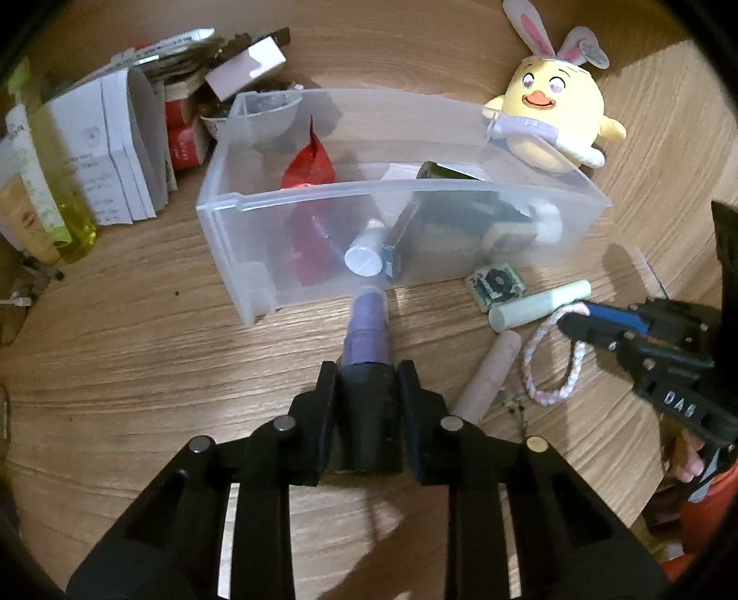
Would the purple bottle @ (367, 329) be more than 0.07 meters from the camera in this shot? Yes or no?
yes
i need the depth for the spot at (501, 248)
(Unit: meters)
0.161
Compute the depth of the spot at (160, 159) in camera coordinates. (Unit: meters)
0.170
